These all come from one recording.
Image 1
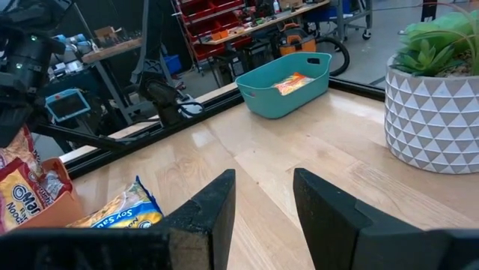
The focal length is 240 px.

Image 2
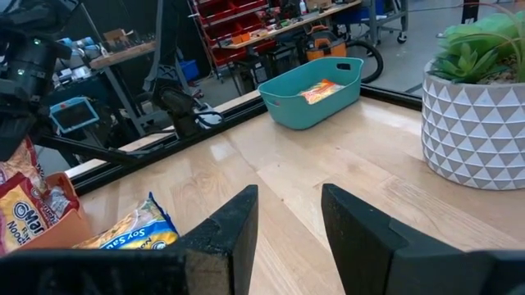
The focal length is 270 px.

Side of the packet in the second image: left.
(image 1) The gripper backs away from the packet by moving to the right.
